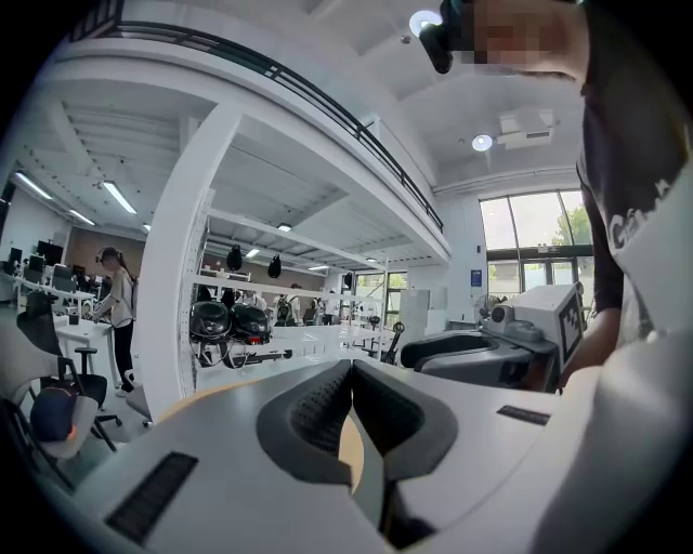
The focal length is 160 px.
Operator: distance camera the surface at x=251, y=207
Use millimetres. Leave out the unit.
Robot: 2525
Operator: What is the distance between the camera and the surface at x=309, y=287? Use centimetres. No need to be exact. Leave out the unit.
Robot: 586
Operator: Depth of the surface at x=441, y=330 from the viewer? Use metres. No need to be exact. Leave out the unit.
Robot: 3.80
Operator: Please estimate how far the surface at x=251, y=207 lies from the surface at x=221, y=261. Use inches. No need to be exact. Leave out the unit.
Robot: 128
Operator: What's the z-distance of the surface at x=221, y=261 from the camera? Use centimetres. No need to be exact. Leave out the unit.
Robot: 457
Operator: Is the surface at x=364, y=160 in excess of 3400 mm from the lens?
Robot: no
